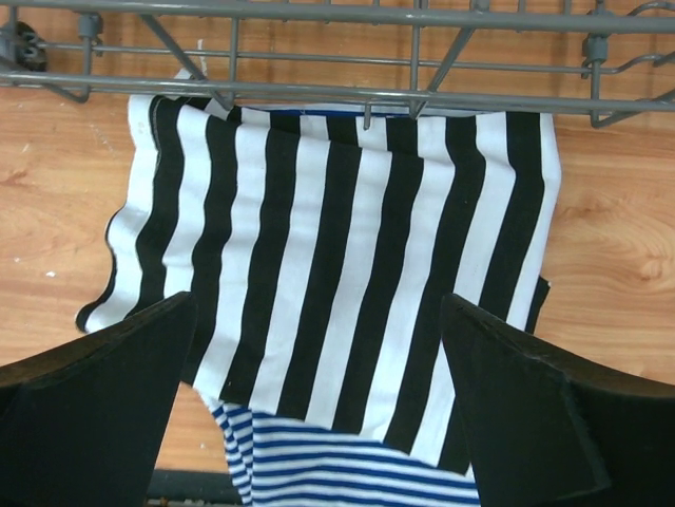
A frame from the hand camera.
1. How much left-right adjustment before the fingers are lined up with the dish rack at column 24, row 50?
left by 18.9 centimetres
2. gripper pushed 10 centimetres where it points... still short of the dish rack at column 24, row 50? Write 1 for yes and 0 for no.
1
